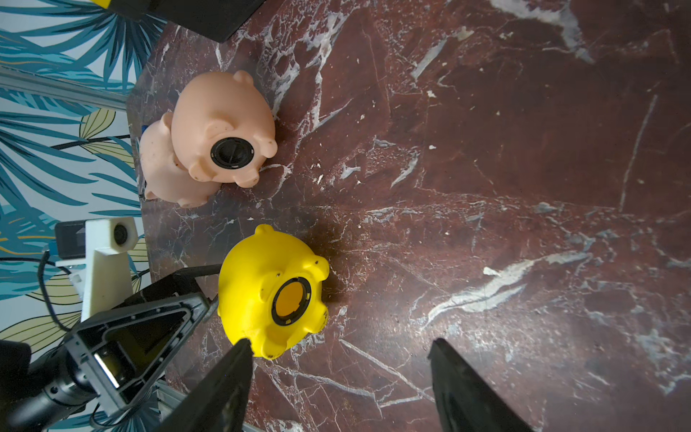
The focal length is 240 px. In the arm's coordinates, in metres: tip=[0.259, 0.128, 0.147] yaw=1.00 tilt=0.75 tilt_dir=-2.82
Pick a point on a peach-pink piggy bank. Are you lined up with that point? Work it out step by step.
Peach-pink piggy bank: pixel (221, 129)
Going straight down, the gripper lands at: (436, 274)
Offset right in the picture ≈ -0.171 m
Offset up in the picture ≈ 0.121 m
Picture right, in the arm's axes = (cos(yaw), sin(yaw)) = (cos(1.00), sin(1.00)) = (0.540, 0.841)
Picture up, in the arm's axes = (-sin(yaw), cos(yaw)) = (-0.841, 0.540)
Move = offset right × picture right + offset up × picture up = -0.171 × (0.540, 0.841) + 0.121 × (-0.841, 0.540) = (-0.194, -0.078) m
Target = tip + move = (0.259, 0.128) + (-0.194, -0.078) = (0.065, 0.050) m
Distance to move = √((-0.194)² + (-0.078)²) = 0.209 m
Lined up (within 0.02 m)? 0.209 ≥ 0.02, so no
